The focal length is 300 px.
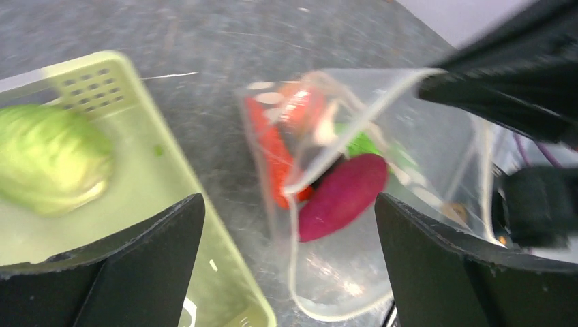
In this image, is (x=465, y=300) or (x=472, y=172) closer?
(x=465, y=300)

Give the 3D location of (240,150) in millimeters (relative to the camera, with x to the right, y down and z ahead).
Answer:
(-64, -17, 361)

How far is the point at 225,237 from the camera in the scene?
24.7cm

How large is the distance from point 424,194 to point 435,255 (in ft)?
1.164

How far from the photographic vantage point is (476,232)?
377mm

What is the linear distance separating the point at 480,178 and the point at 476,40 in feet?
1.149

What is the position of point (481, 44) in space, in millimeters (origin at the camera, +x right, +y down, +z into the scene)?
(98, -62, 152)

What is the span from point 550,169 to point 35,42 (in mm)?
577

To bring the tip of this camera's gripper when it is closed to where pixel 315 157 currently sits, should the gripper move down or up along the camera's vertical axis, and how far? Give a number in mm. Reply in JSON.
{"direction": "up", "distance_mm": 23}

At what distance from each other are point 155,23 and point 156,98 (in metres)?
0.108

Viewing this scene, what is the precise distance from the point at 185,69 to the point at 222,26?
8.5cm

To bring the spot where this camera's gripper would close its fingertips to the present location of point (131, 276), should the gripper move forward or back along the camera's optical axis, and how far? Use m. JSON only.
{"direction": "back", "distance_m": 0.069}

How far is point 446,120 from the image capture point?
1.514 ft

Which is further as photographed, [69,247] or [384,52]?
[384,52]

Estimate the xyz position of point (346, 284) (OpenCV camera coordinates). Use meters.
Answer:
(0.063, 0.142, 0.348)

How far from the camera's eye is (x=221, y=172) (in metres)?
0.347

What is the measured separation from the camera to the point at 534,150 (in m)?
0.477

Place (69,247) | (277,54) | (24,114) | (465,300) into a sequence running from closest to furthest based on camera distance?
(465,300), (24,114), (69,247), (277,54)

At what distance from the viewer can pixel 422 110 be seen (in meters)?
0.455

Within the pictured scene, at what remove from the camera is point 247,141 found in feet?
1.201

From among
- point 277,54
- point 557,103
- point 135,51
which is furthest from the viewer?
point 277,54

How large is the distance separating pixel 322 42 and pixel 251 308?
1.210ft

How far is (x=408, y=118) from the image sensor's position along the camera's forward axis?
44.3 cm

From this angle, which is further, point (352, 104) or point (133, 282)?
point (352, 104)

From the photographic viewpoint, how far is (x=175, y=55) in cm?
37.3

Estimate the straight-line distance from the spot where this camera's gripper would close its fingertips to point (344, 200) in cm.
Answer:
11.6

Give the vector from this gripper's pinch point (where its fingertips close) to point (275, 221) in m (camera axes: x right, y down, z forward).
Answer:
(-0.019, 0.049, 0.198)
